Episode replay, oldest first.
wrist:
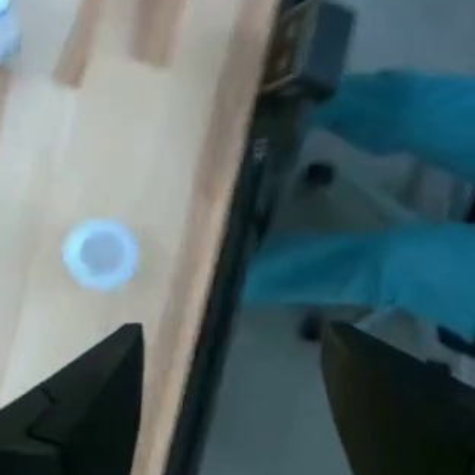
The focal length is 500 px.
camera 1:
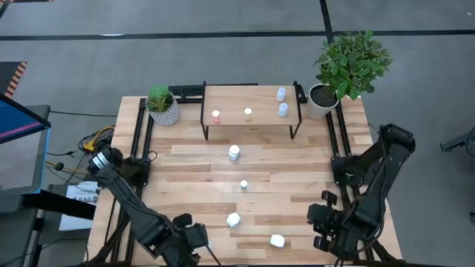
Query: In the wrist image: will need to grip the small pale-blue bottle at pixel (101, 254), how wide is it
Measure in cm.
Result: Around 4.1 centimeters.
